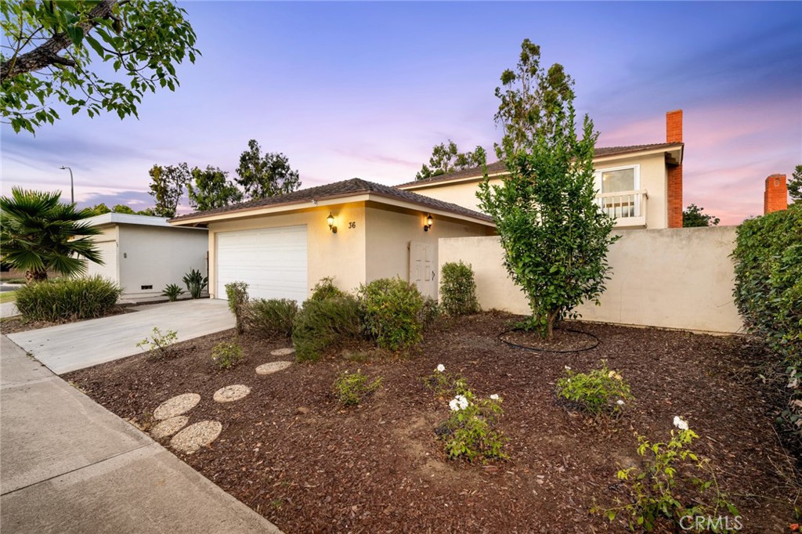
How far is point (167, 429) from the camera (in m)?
3.13
